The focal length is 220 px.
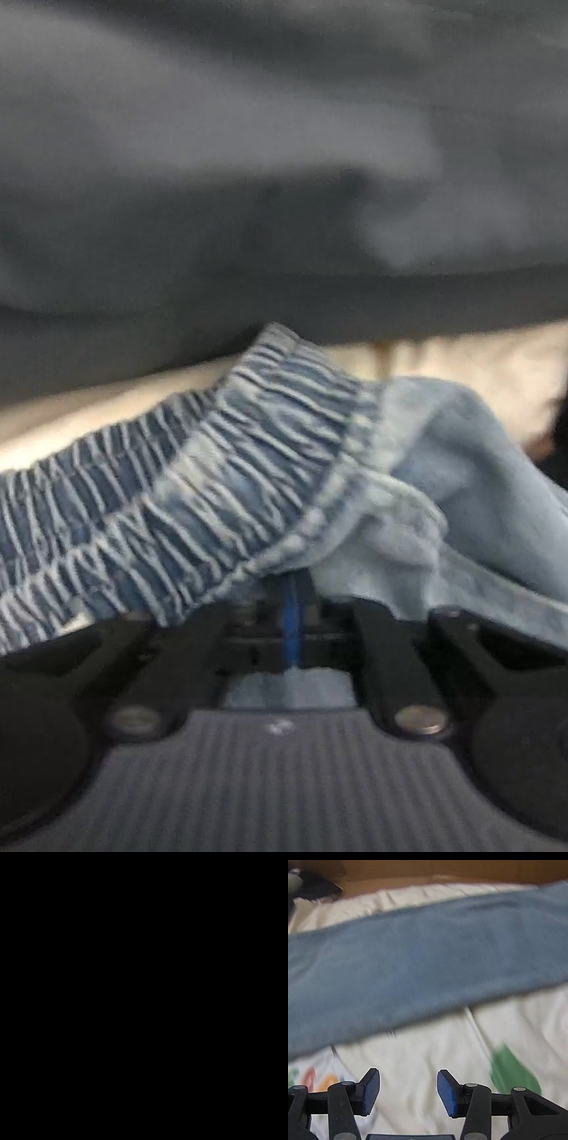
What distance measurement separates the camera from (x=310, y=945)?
12.22 inches

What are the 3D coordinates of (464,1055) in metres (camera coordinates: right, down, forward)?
(0.037, 0.054, 0.213)

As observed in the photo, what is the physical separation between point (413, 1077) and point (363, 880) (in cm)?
55.9

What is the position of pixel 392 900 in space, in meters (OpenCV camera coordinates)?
(-0.060, -0.176, 0.363)

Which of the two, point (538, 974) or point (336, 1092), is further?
point (538, 974)

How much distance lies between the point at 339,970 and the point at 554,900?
386 millimetres

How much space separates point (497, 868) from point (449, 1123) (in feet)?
1.60

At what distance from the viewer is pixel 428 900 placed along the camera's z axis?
355mm

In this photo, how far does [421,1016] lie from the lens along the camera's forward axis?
0.24m

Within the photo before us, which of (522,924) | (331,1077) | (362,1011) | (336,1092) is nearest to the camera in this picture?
(336,1092)

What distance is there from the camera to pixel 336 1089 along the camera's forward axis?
0.270 ft

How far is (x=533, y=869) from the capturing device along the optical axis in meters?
0.38

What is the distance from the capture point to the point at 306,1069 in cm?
20.8

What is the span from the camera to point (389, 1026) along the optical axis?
9.16 inches

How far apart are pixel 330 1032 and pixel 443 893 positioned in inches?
11.61

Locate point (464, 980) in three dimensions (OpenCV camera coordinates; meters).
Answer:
(0.042, -0.023, 0.260)

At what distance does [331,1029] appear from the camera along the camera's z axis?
0.763 feet

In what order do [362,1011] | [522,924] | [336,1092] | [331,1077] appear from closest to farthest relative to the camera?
1. [336,1092]
2. [331,1077]
3. [362,1011]
4. [522,924]

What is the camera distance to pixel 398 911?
1.113 feet

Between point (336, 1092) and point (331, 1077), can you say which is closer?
point (336, 1092)

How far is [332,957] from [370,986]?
0.09 meters

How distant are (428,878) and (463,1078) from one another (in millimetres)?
474

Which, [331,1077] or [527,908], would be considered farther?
[527,908]
